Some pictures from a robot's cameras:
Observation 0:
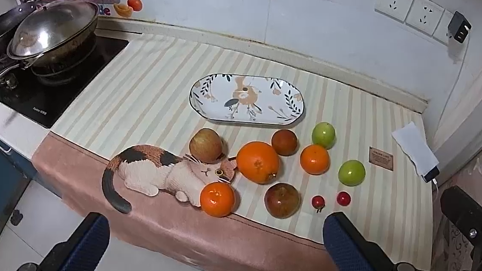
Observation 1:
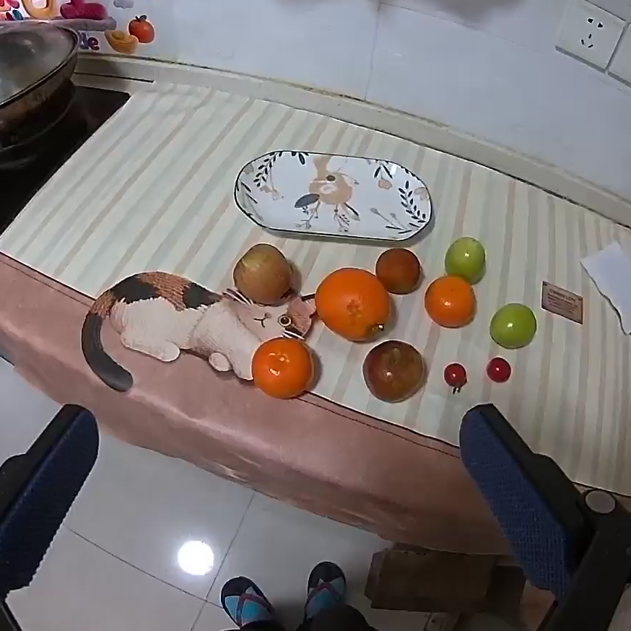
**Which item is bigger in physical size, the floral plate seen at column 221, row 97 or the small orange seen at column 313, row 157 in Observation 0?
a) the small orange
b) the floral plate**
b) the floral plate

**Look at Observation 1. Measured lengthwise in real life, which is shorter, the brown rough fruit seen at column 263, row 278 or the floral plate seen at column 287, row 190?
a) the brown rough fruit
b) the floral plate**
a) the brown rough fruit

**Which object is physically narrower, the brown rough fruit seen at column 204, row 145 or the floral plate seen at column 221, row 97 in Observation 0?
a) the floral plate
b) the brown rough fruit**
b) the brown rough fruit

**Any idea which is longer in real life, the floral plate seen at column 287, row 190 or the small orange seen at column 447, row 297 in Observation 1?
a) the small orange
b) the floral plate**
b) the floral plate

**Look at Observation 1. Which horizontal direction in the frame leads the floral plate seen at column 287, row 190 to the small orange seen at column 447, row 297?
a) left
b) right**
b) right

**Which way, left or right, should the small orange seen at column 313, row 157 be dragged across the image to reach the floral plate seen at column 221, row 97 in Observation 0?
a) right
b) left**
b) left

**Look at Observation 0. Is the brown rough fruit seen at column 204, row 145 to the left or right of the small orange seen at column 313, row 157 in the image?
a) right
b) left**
b) left

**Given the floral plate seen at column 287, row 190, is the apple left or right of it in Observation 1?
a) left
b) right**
b) right

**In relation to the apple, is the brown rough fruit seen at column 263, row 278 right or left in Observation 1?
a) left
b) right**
a) left

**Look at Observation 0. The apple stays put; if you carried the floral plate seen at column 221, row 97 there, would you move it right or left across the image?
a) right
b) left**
a) right

